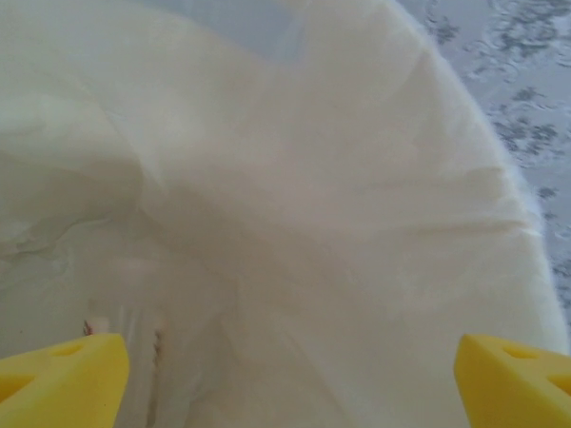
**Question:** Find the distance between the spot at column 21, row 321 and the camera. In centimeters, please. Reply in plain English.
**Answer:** In this image, the depth of the spot at column 21, row 321 is roughly 29.9 centimeters.

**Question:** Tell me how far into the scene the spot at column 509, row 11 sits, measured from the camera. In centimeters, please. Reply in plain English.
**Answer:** The camera is separated from the spot at column 509, row 11 by 18.7 centimeters.

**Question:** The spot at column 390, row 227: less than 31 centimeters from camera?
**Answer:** yes

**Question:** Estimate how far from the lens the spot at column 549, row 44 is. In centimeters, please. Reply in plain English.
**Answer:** Measured from the camera, the spot at column 549, row 44 is 19.3 centimeters away.

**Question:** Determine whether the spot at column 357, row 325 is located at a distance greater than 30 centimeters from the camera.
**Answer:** no

